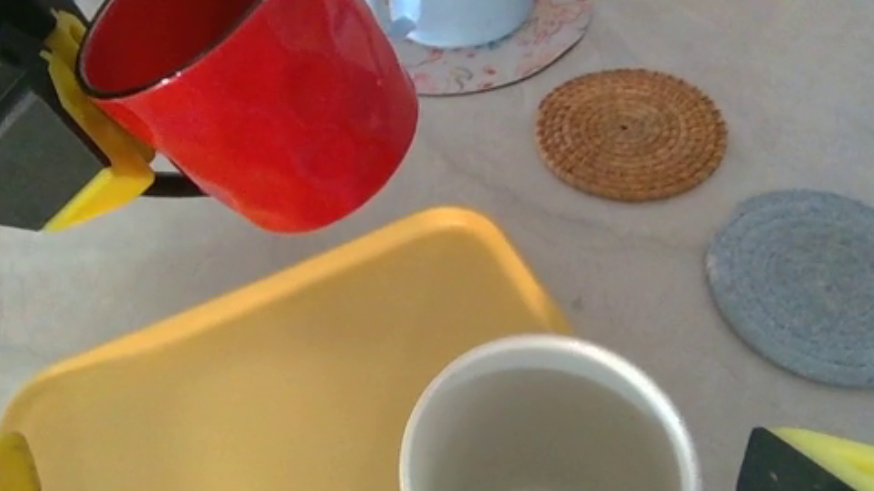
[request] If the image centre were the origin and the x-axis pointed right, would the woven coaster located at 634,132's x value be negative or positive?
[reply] positive
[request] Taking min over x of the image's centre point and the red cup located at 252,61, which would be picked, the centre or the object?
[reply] the object
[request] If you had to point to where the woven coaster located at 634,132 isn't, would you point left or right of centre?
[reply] left
